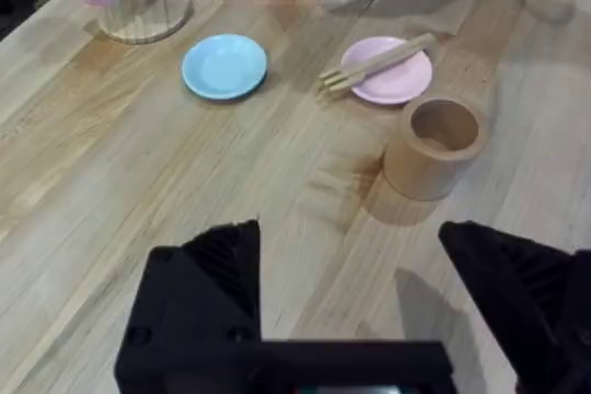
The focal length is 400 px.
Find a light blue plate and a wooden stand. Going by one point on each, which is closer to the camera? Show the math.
Light blue plate: pixel (223, 66), depth: about 37.9 cm
Wooden stand: pixel (428, 162), depth: about 26.6 cm
Compare the depths: 26.6 < 37.9
Closer to the camera: wooden stand
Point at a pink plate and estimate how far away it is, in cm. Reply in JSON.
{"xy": [396, 85], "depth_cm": 35.4}
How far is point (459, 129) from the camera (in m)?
0.290
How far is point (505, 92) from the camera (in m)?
0.351
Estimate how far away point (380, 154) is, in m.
0.329
